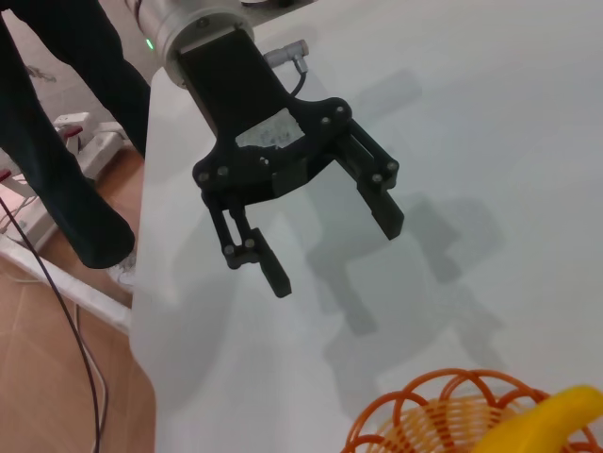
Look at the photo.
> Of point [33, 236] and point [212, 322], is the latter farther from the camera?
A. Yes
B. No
B
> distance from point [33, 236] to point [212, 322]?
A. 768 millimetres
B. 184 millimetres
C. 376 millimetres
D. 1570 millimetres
D
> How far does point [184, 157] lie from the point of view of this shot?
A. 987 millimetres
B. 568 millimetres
B
